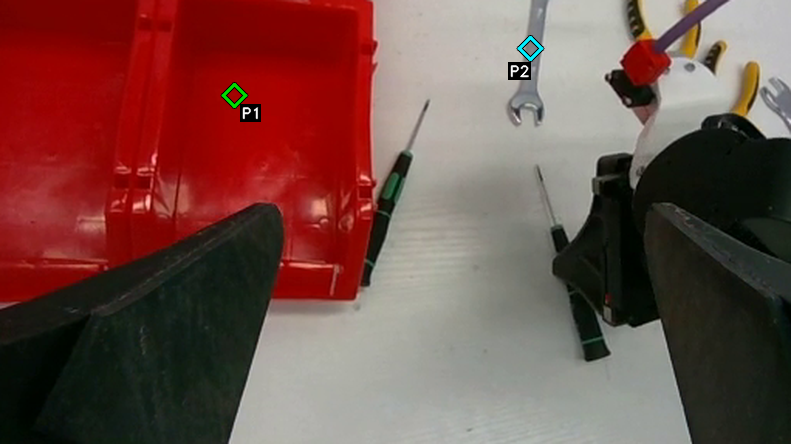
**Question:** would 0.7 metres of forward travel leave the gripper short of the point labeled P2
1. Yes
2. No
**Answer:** 2

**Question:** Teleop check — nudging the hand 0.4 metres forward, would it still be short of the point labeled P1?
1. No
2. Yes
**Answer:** 1

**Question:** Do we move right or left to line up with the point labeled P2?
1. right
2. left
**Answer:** 1

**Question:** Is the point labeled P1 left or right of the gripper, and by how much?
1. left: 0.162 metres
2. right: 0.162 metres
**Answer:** 1

